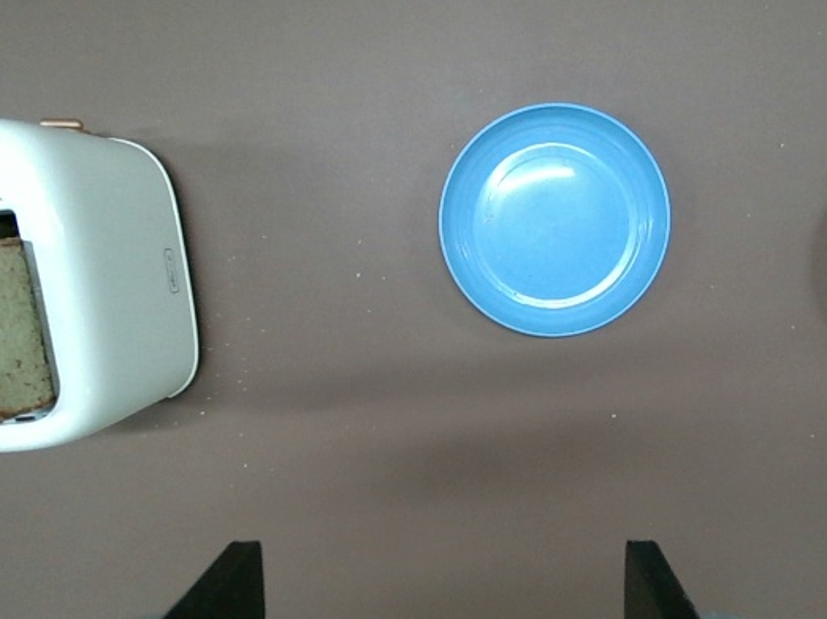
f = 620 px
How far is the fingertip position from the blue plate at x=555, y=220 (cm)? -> I estimate 41.4 centimetres.
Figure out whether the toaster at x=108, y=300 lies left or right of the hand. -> From what I can see, left.
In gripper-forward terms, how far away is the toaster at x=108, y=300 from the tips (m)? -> Roughly 0.268 metres.
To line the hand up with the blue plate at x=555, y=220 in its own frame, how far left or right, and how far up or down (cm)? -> Go 7.1 centimetres right and 11.8 centimetres up.
